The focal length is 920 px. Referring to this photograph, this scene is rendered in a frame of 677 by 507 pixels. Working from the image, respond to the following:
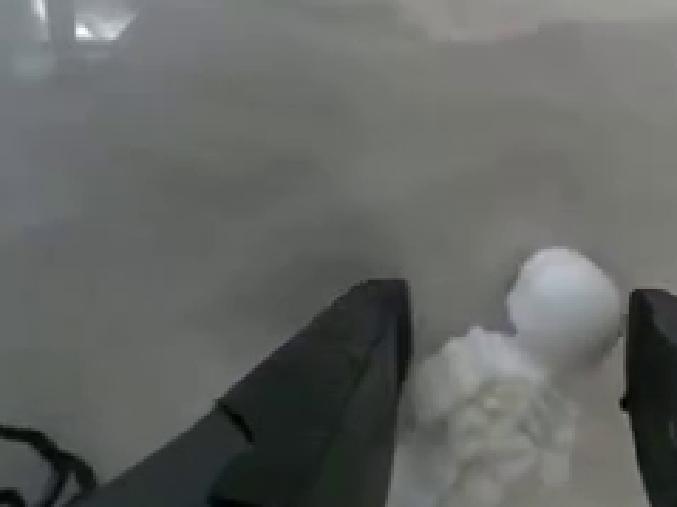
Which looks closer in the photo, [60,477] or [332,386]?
[332,386]

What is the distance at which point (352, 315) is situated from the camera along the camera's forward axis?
9.4cm

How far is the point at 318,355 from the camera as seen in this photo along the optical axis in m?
0.087

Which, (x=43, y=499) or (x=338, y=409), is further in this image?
(x=43, y=499)

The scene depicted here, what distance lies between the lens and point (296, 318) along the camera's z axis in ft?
0.319

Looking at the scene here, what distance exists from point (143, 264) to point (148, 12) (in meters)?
0.024

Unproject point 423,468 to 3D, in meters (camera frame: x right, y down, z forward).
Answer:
(0.009, 0.023, 0.101)

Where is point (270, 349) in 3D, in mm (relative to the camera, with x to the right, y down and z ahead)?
(-7, 10, 98)

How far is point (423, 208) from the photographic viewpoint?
94 millimetres

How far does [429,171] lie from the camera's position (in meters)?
0.093

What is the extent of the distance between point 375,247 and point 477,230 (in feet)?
0.035

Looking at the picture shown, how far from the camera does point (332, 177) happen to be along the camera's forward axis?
9.2 cm

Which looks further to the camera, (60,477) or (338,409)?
(60,477)

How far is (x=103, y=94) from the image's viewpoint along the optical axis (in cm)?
8.7

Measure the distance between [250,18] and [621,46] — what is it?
37mm

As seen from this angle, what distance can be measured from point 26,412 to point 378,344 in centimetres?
3.6

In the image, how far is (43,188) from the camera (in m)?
0.090

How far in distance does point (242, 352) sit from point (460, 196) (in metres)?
0.028

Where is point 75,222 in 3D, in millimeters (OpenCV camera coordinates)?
(-25, -3, 91)

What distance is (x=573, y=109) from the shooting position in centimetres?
9.2
